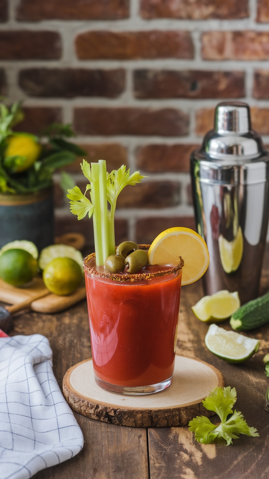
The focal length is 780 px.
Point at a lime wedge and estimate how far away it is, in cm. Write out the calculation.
Location: (230, 344)
Opposite edges: (205, 336), (255, 352)
Size in pixels = √((255 − 205)² + (352 − 336)²) = 52 px
True size ≈ 5.7 cm
Depth = focal length × true size / size in pixels = 780 × 5.7 / 52 = 85.5 cm
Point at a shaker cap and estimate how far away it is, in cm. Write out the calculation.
Location: (232, 134)
Opposite edges: (228, 101), (236, 162)
Size in pixels = √((236 − 228)² + (162 − 101)²) = 62 px
True size ≈ 7.4 cm
Depth = focal length × true size / size in pixels = 780 × 7.4 / 62 = 93.1 cm
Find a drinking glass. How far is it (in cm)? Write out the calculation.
Location: (133, 326)
Opposite edges: (135, 394), (140, 246)
Size in pixels = √((140 − 135)² + (394 − 246)²) = 148 px
True size ≈ 14.3 cm
Depth = focal length × true size / size in pixels = 780 × 14.3 / 148 = 75.4 cm
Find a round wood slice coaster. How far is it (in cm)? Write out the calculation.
Location: (146, 405)
Opposite edges: (67, 400), (222, 386)
Size in pixels = √((222 − 67)² + (400 − 386)²) = 156 px
True size ≈ 14.9 cm
Depth = focal length × true size / size in pixels = 780 × 14.9 / 156 = 74.5 cm
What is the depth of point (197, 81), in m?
1.209
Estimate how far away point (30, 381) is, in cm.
76.9
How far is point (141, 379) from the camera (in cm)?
76.1
